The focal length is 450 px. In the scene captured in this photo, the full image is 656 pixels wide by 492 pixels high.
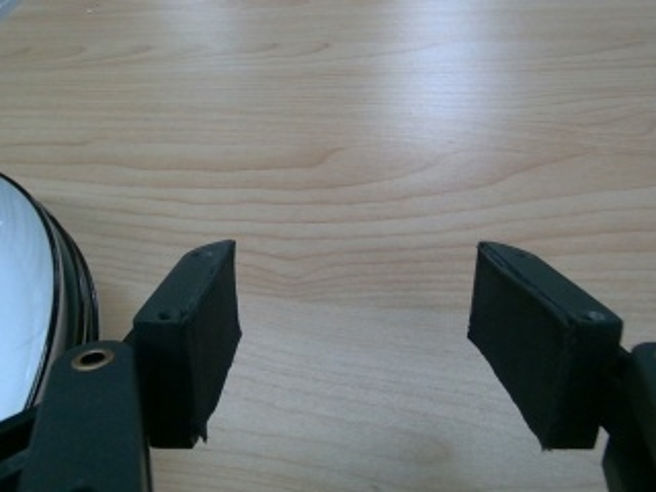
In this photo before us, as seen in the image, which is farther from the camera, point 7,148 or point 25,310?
point 7,148

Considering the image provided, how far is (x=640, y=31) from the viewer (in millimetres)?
260

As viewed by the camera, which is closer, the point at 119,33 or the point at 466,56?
the point at 466,56

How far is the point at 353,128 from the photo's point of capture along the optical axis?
0.23 meters

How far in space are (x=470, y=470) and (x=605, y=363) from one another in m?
0.08

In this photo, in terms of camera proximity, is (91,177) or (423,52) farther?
(423,52)

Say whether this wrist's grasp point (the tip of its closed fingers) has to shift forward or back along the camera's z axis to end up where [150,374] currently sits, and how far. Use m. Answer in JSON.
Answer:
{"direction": "back", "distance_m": 0.041}

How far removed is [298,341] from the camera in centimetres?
16.0

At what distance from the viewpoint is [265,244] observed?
7.36 inches

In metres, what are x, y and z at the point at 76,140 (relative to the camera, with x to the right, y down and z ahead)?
(-0.136, -0.057, 0.237)

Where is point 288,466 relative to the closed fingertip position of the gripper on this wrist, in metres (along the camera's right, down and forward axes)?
(-0.019, 0.061, 0.023)

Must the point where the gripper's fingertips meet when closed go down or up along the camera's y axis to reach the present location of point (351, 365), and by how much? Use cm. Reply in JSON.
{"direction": "down", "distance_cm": 3.5}

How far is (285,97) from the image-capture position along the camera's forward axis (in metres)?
0.25

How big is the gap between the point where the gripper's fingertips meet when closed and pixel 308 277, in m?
0.07

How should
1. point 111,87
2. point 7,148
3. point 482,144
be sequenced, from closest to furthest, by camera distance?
point 482,144
point 7,148
point 111,87

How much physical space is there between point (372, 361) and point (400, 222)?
0.06 metres

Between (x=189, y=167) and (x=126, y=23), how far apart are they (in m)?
0.17

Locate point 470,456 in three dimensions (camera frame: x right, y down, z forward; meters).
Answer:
(0.043, 0.063, 0.134)

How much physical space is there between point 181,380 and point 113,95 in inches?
9.55

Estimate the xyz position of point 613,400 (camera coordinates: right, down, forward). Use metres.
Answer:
(0.045, 0.024, 0.070)

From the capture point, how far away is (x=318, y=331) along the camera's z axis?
16.2cm

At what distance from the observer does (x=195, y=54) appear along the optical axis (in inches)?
11.09

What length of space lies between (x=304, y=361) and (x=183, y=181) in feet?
0.36

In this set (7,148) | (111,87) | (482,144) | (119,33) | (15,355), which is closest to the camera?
(15,355)

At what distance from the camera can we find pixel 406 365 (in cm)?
15.2

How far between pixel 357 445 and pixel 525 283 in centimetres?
8.3

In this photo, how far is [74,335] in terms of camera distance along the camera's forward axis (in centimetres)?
11.9
